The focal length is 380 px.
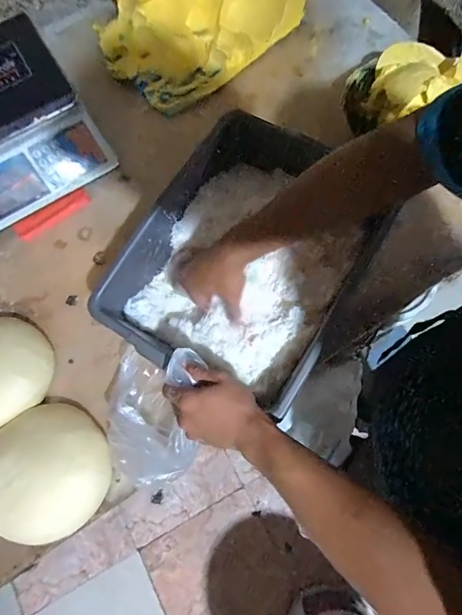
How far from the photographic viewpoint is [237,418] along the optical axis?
1.414 feet

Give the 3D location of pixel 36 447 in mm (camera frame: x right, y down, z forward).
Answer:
(-272, 197, 551)

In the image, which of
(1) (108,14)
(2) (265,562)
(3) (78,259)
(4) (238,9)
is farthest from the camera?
(2) (265,562)

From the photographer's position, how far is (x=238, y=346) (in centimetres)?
55.7

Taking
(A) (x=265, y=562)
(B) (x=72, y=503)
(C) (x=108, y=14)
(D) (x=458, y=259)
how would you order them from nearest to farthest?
(B) (x=72, y=503) → (D) (x=458, y=259) → (C) (x=108, y=14) → (A) (x=265, y=562)

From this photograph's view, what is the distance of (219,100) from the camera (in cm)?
76.6

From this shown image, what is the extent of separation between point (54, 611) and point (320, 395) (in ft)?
3.814

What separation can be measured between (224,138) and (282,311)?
0.276 m

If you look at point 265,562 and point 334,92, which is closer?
point 334,92

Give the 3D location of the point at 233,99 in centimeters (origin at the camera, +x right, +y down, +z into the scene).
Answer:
(0.7, -41.5, 76.7)

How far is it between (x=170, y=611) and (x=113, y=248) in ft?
3.997

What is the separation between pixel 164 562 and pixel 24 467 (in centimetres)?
97.9

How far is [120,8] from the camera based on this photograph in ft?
2.714

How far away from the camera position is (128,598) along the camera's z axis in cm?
127.6

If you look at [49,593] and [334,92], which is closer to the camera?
[334,92]

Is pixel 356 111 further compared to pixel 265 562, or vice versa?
pixel 265 562

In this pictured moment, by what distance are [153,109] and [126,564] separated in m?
1.375

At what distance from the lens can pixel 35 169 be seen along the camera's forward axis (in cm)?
68.9

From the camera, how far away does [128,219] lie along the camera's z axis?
712 millimetres

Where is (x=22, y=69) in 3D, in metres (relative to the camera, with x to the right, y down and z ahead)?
(-0.355, -0.408, 0.677)

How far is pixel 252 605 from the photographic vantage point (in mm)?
1219

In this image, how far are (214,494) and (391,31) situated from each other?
1404mm

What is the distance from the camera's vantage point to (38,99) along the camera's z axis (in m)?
0.673
